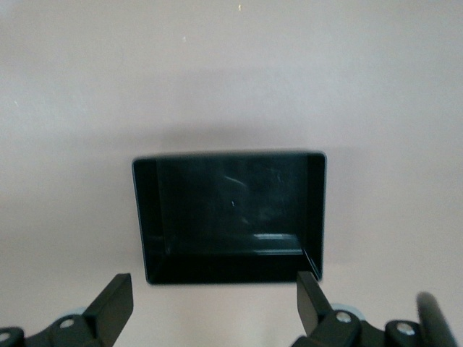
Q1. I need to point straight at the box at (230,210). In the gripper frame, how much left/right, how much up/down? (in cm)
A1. 0.9 cm right, 6.1 cm down

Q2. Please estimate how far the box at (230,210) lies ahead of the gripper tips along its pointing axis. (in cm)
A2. 41.0 cm

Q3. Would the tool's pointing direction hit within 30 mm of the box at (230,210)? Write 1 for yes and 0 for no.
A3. 0

